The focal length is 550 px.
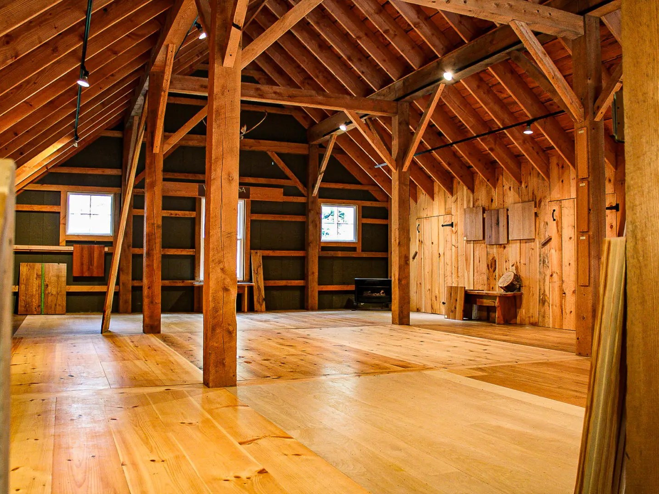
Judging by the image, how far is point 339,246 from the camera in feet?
40.5

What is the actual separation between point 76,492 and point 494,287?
891 centimetres

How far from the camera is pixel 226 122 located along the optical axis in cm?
406

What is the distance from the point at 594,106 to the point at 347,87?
15.3ft

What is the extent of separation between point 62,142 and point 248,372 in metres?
6.06

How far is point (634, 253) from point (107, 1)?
4834 millimetres

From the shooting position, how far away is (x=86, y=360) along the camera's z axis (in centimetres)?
495

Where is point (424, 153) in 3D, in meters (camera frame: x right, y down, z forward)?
(1.72, -1.69, 9.98)

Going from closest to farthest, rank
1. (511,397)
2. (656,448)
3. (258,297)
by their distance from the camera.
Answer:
1. (656,448)
2. (511,397)
3. (258,297)

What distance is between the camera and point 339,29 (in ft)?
29.0

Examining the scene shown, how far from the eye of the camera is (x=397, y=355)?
214 inches

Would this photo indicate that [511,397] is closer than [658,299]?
No

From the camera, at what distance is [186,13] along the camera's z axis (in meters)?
5.42

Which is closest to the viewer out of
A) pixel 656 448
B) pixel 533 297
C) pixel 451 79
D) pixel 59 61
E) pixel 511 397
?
pixel 656 448

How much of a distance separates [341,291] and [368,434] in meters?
9.52

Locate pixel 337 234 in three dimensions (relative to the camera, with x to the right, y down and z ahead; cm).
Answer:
(19, -27, 1242)

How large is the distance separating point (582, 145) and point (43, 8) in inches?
197

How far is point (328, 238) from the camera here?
40.4 feet

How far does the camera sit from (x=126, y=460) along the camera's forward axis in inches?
94.2

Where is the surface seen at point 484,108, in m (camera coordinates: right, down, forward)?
(2.41, -2.15, 8.60)

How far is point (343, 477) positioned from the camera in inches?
87.5

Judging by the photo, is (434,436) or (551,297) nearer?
(434,436)

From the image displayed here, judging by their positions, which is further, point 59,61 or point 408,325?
point 408,325
